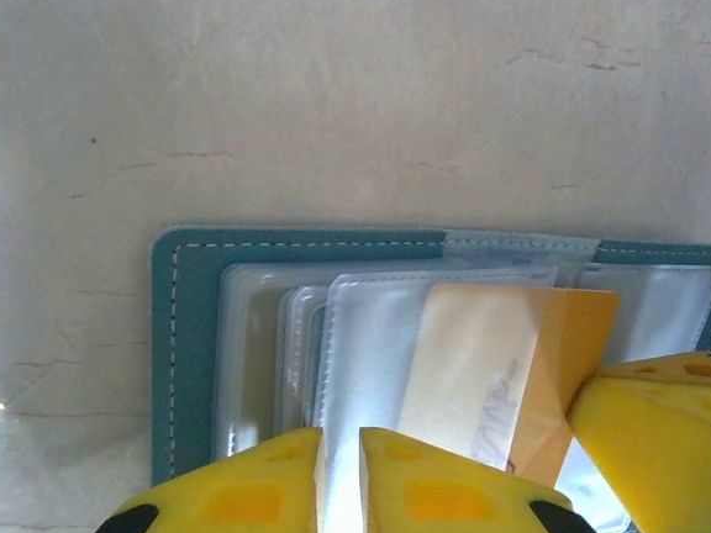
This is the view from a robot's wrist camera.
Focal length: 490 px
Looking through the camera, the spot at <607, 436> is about 11.3 cm away.
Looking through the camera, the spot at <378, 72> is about 8.8 cm away.
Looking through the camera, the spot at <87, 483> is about 8.9 cm away.
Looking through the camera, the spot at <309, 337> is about 9.2 cm away.
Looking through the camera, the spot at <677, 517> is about 9.8 cm away.
